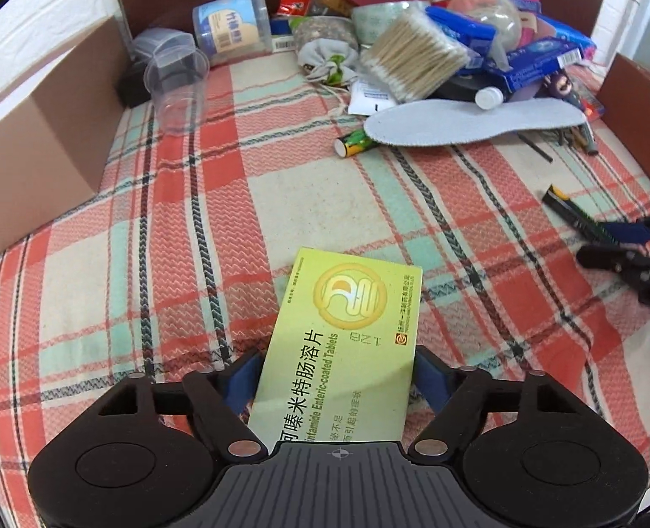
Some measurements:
Query: What is the distance between the camera and the surface at (173, 83)?
Result: about 240 mm
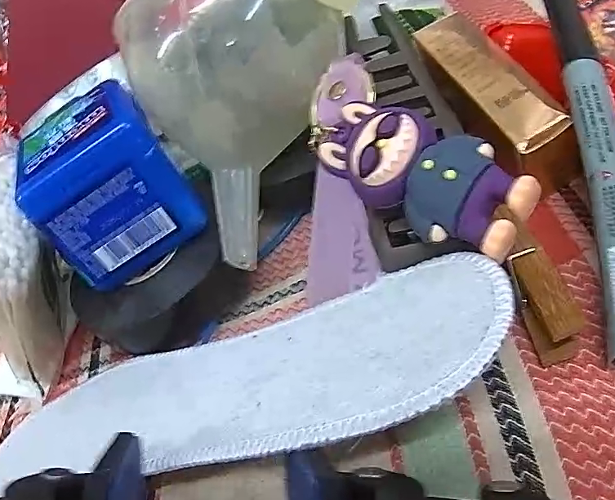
Query: What is the distance between the camera and the surface at (487, 3)?
Result: about 303 mm
